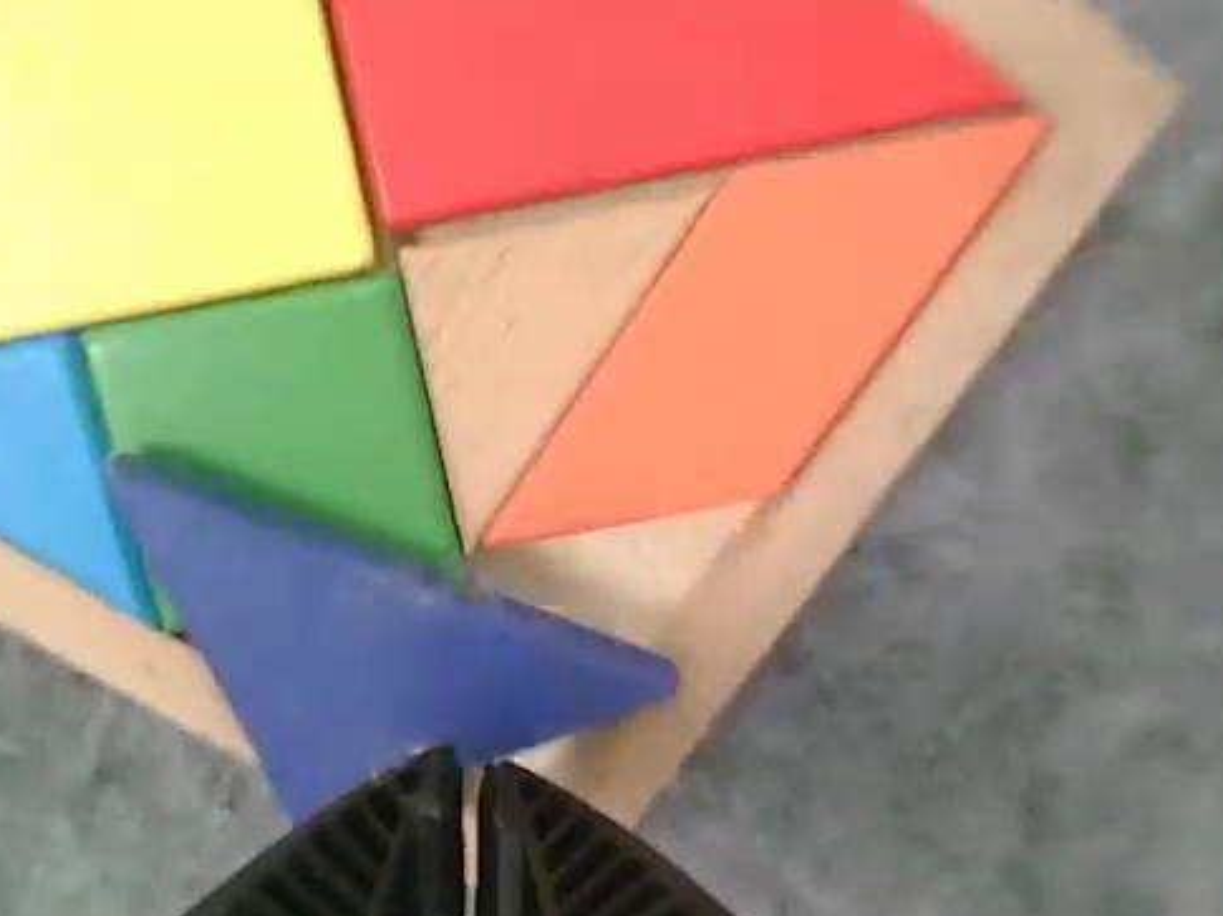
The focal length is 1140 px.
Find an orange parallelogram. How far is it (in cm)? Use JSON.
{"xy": [775, 331], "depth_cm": 13.1}
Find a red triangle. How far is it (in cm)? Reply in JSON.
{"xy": [636, 87], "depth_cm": 12.2}
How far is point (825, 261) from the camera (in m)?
0.129
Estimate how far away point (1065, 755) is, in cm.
15.9
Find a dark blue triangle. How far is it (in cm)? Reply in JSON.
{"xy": [371, 644], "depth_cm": 13.6}
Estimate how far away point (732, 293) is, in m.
0.130
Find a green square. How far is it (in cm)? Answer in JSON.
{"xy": [271, 417], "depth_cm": 13.3}
